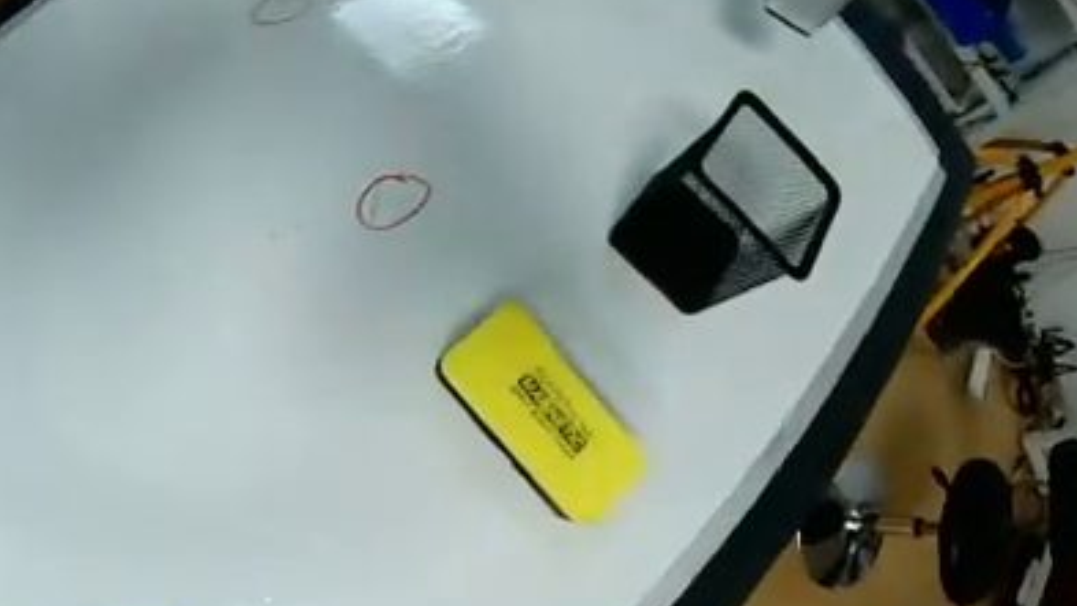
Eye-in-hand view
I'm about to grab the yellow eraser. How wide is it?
5.1 centimeters.

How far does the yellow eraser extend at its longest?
10.8 centimeters.

